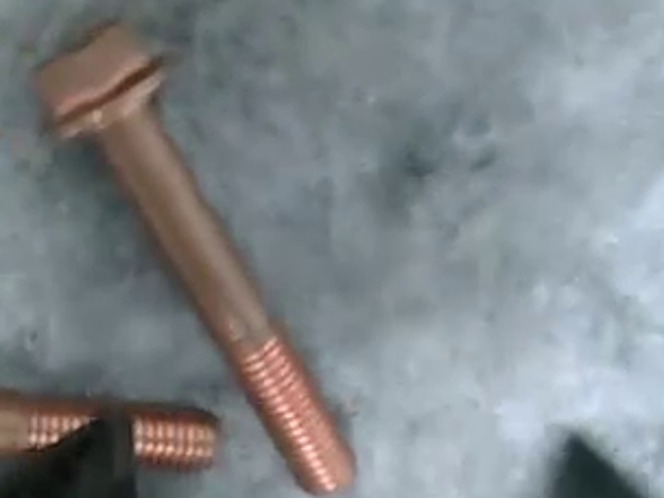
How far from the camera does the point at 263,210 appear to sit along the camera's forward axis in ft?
0.48

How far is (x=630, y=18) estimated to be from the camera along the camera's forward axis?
15.5cm

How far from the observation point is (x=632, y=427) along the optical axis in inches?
6.51

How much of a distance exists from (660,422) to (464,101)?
6.1 centimetres

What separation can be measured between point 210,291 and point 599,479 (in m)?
0.06

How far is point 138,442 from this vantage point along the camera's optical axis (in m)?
0.14

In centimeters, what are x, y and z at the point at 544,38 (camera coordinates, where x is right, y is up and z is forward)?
(3.1, 3.1, 15.2)

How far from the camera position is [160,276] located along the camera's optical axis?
0.14 m

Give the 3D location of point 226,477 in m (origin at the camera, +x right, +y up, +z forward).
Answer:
(-0.016, -0.035, 0.149)

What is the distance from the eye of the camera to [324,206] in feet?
0.48

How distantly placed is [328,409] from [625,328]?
0.159 feet

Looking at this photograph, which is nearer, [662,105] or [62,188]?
[62,188]

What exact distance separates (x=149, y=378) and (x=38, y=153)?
0.04m

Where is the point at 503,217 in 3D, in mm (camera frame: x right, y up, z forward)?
(26, 5, 155)

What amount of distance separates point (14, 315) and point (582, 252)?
0.09 m

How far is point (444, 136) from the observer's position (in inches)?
5.92

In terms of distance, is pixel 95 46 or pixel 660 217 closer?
pixel 95 46

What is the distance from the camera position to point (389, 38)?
146 millimetres

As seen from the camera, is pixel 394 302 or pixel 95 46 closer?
pixel 95 46

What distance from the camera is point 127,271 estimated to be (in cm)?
14.1

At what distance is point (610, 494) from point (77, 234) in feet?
0.25
